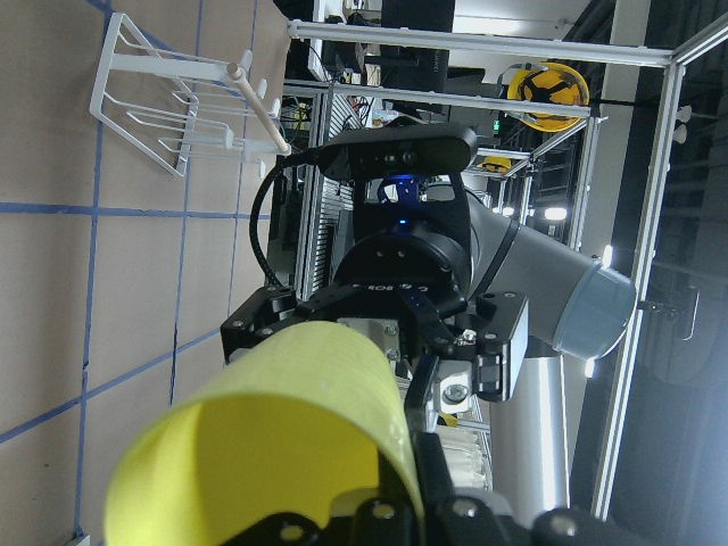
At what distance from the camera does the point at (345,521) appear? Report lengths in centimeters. Approximately 11.6 cm
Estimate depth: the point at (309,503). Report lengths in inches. Approximately 7.7 in
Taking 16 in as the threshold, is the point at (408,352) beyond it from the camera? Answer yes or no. No
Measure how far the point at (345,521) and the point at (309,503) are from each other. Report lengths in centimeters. Approximately 8.6 cm
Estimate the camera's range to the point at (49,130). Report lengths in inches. Approximately 21.9 in
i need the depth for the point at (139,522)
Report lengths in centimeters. Approximately 14.3 cm
